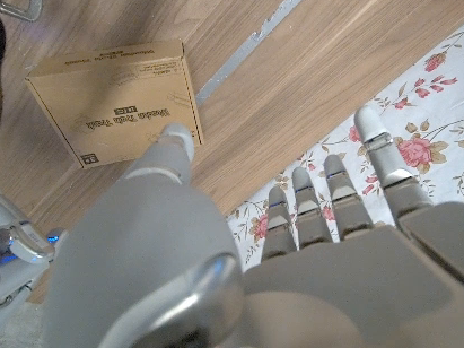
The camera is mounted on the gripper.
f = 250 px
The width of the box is 8.0 inches.
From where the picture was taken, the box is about 13.9 inches away.
